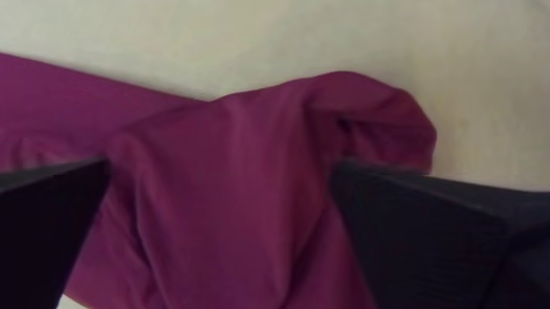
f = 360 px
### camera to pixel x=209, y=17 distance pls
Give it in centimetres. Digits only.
22.6

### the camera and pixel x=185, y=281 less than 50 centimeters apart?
Yes

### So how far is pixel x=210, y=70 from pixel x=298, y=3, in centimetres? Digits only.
7.4

